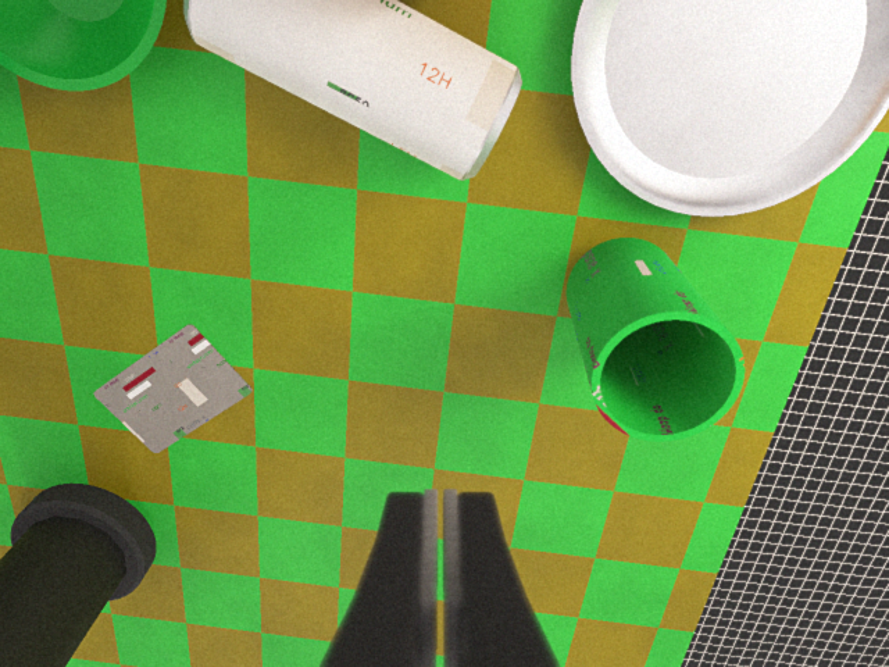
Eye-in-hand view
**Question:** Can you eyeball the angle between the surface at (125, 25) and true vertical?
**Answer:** 48 degrees

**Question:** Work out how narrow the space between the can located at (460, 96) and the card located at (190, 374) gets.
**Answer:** 15.1 centimetres

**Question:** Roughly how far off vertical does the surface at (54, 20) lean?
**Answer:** 50 degrees

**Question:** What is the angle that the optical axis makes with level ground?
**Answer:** 64 degrees

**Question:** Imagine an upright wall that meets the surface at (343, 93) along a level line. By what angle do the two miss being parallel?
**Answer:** 60 degrees

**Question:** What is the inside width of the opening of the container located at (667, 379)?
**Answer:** 5.3 centimetres

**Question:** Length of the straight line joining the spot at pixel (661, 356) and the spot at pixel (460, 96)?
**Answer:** 15.9 centimetres

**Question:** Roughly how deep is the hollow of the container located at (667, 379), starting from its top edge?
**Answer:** 9.4 centimetres

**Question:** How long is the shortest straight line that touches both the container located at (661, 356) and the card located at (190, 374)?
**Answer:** 19.2 centimetres

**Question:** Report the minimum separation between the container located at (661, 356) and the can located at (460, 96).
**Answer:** 7.4 centimetres

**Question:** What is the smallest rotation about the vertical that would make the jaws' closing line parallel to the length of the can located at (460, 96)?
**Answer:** 26 degrees

